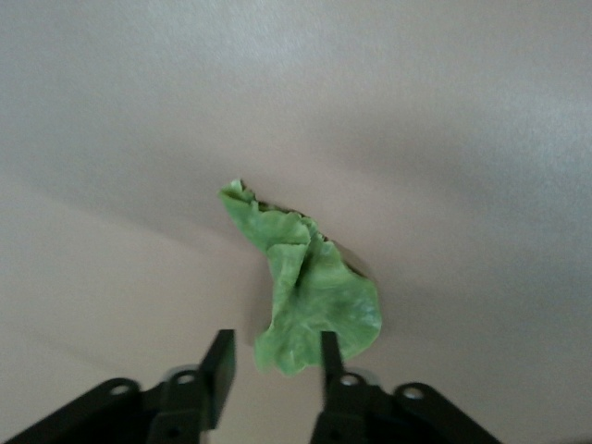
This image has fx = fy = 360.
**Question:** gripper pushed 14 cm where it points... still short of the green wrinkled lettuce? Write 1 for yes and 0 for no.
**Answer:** 0

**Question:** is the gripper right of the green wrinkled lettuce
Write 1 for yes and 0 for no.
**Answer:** 0

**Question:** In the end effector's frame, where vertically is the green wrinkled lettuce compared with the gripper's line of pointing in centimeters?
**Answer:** Up: 1.0 cm.

